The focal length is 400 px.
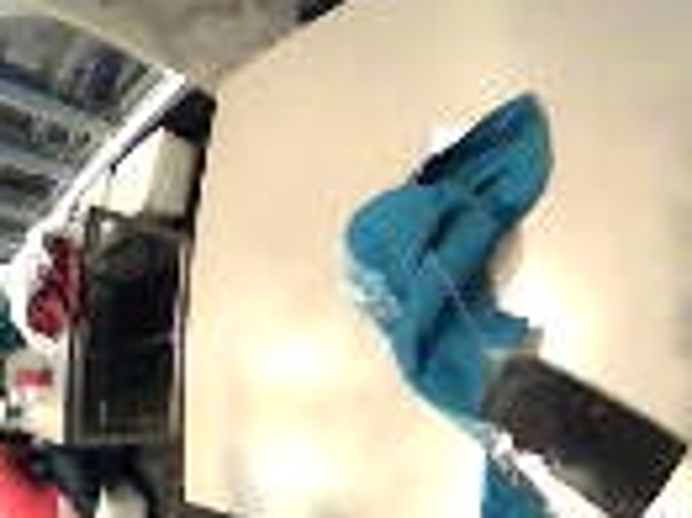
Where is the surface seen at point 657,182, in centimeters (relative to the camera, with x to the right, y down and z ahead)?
(31.5, -9.6, 34.4)

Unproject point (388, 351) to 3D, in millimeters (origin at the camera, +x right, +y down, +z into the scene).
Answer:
(51, 112, 477)

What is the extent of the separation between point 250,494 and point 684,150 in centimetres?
73.8

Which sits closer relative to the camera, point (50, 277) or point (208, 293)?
point (208, 293)

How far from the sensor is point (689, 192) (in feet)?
1.051

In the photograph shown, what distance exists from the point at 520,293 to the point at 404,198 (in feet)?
0.522

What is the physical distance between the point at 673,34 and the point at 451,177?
13.68 inches

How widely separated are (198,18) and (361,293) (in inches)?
60.10

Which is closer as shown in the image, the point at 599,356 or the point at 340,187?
the point at 599,356

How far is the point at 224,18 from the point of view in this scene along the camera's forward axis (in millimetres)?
1502

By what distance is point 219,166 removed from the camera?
87.1 cm

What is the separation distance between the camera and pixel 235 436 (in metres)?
0.607

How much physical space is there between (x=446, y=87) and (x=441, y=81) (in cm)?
1.5

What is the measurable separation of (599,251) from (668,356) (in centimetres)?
12.6

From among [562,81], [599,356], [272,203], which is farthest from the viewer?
[272,203]

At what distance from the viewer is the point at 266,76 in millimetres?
867

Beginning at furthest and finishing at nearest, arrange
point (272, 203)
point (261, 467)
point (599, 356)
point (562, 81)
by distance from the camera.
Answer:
point (272, 203) → point (261, 467) → point (562, 81) → point (599, 356)

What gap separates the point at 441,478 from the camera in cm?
38.3

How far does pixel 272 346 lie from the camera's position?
1.991ft

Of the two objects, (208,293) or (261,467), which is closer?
(261,467)

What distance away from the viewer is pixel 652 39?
15.26 inches

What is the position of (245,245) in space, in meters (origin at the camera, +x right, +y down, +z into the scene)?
(-0.179, -0.027, 0.720)

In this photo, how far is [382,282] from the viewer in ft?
1.486
